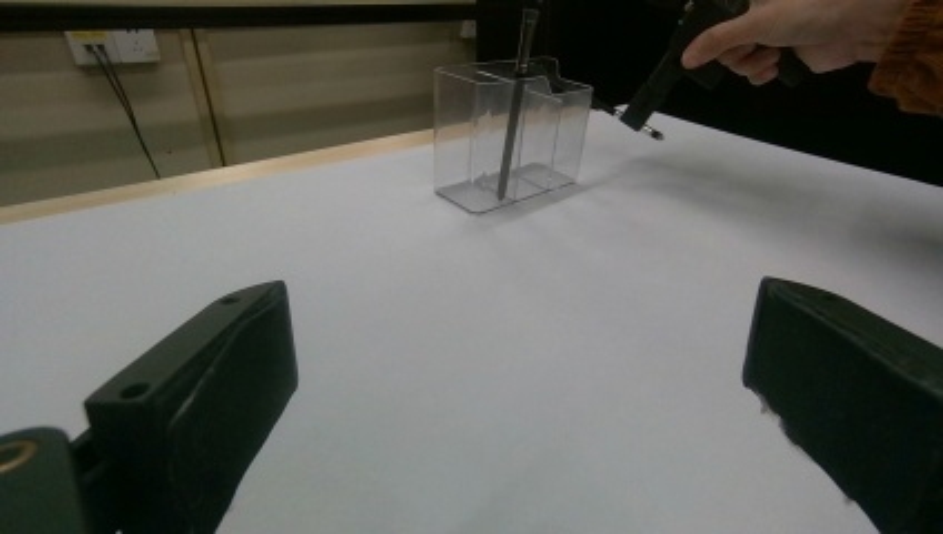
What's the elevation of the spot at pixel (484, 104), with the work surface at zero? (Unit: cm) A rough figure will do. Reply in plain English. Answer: Measured up from the work surface, the spot at pixel (484, 104) is at 8 cm.
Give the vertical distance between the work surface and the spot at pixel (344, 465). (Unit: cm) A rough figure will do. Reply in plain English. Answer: Measured up from the work surface, the spot at pixel (344, 465) is at 0 cm.
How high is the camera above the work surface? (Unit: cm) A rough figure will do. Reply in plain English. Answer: The camera is 17 cm above the work surface.
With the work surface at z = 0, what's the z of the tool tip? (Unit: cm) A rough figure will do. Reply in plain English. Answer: To bring its tips level with the work surface, the hand must descend 10 cm.
